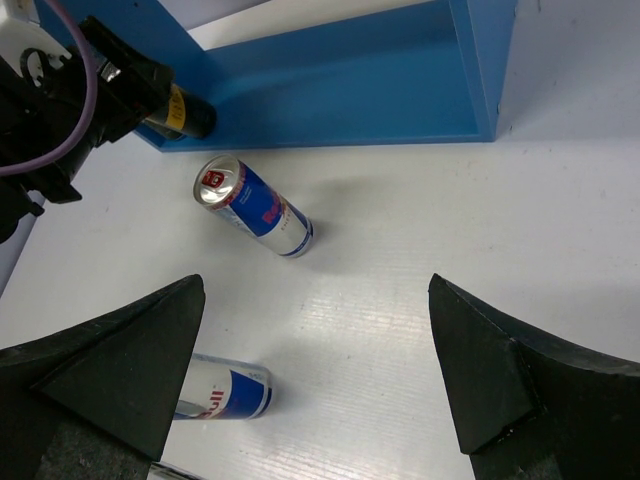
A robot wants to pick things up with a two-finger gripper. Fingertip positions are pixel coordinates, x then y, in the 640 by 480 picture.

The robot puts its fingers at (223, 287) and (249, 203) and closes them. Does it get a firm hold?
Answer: No

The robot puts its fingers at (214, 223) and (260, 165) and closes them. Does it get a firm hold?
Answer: Yes

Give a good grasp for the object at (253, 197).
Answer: [[215, 228], [262, 164]]

